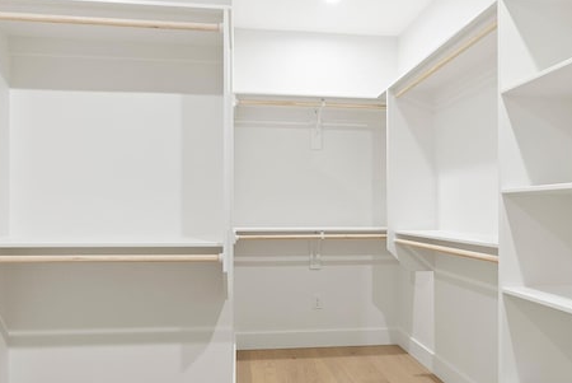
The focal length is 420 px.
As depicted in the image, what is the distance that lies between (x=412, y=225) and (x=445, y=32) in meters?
1.31

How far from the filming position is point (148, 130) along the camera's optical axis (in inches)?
85.1

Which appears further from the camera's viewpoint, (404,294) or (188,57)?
(404,294)

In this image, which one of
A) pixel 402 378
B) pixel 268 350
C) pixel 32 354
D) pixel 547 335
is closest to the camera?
pixel 547 335

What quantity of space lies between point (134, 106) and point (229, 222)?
2.70 ft

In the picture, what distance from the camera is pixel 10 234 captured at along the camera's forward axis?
209cm

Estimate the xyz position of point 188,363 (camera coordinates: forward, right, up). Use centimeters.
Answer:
(207, -48, -86)

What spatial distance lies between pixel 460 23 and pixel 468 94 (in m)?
0.51

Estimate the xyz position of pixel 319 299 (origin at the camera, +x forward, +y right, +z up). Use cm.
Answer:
(336, 28, -88)

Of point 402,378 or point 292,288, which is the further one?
point 292,288

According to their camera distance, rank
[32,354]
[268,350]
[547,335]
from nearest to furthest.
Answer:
[547,335]
[32,354]
[268,350]

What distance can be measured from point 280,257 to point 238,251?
0.34 meters

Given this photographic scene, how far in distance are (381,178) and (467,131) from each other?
105 cm

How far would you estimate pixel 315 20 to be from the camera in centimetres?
333

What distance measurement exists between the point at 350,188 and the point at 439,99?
998 millimetres

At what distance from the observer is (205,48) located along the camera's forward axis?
85.2 inches

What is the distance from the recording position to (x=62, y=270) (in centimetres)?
205

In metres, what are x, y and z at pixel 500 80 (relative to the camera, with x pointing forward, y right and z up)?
(1.55, 0.80, 0.41)

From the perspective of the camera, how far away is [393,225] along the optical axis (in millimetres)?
2763

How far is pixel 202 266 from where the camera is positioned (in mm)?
2088

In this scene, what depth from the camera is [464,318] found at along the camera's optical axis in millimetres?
2476

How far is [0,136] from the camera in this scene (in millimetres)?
2038

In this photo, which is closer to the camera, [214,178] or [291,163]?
[214,178]
